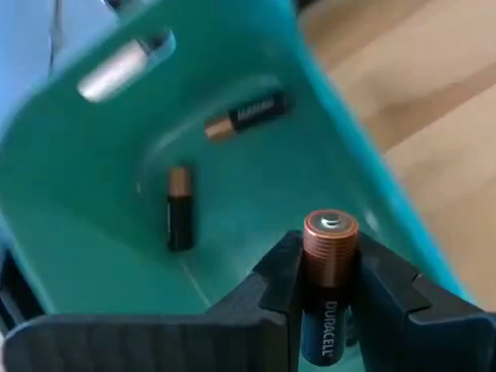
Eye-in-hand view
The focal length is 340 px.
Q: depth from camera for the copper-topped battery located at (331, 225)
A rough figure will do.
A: I'd say 0.08 m.
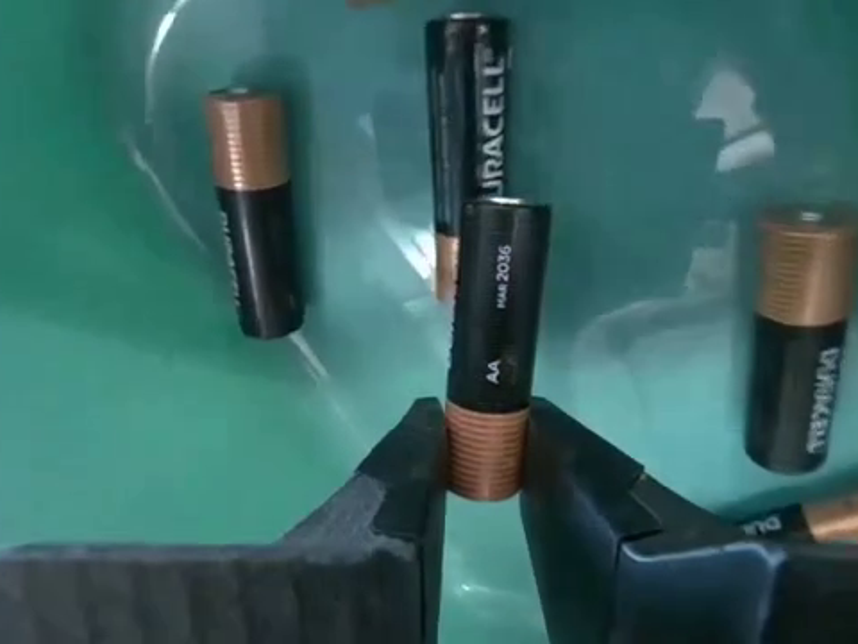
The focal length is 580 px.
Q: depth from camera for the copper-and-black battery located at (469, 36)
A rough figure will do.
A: I'd say 0.09 m.
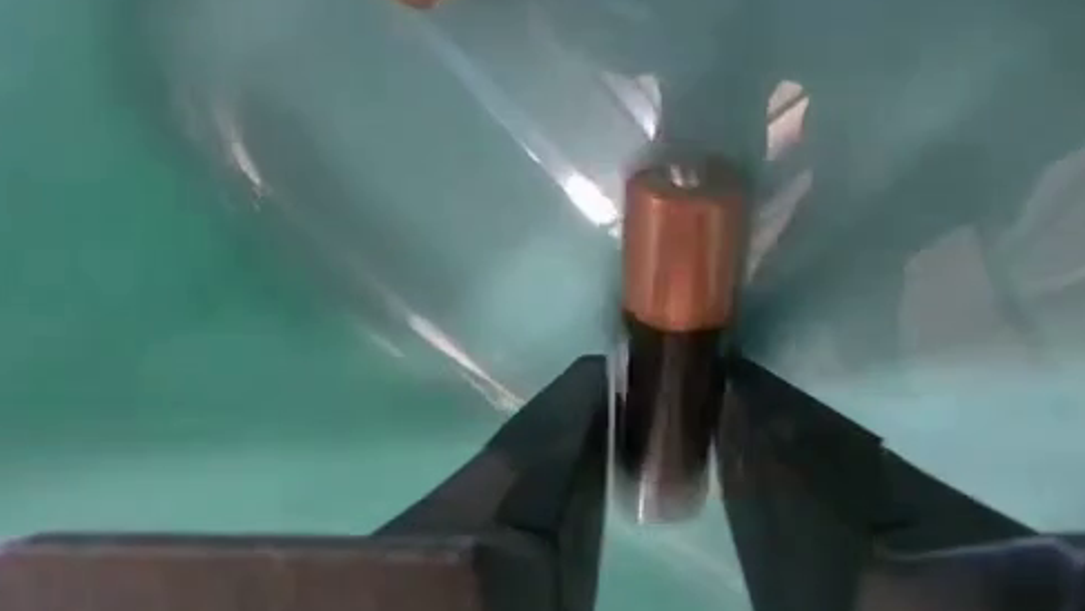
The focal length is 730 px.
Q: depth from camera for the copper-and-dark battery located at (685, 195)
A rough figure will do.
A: I'd say 0.09 m.
